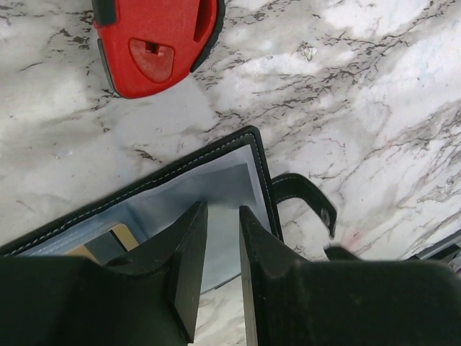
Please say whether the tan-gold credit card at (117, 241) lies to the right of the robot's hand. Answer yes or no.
no
